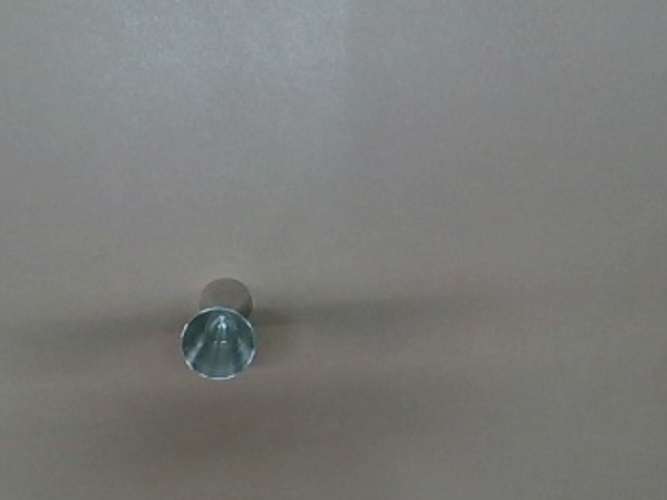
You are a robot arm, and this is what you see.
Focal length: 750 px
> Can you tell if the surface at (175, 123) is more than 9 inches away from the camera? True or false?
True
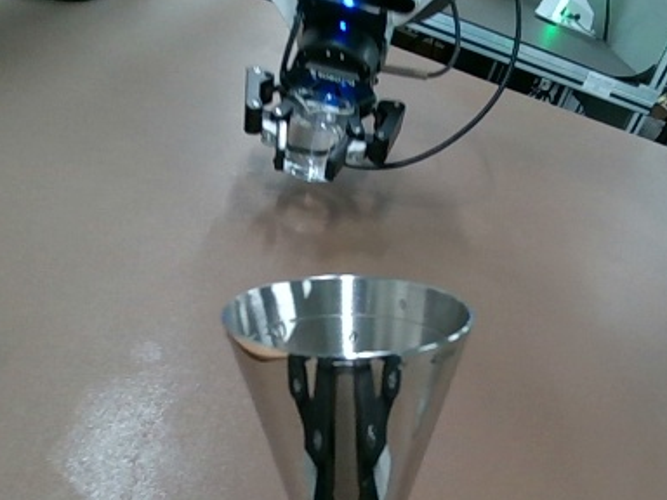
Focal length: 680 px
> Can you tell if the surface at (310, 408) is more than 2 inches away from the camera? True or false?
True
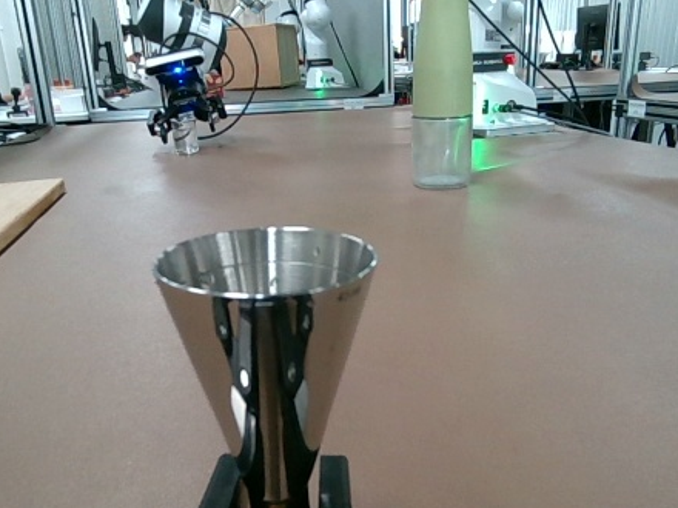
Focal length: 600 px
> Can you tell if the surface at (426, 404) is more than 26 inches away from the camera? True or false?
False
